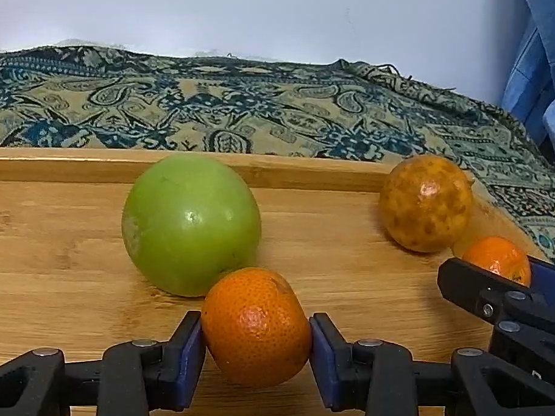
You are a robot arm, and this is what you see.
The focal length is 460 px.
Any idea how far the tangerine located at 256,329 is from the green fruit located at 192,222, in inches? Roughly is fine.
2 in

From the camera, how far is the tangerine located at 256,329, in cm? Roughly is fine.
13 cm

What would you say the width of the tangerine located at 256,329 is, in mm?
32 mm

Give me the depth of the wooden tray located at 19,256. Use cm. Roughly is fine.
20 cm

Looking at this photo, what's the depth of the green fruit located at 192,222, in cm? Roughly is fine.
17 cm

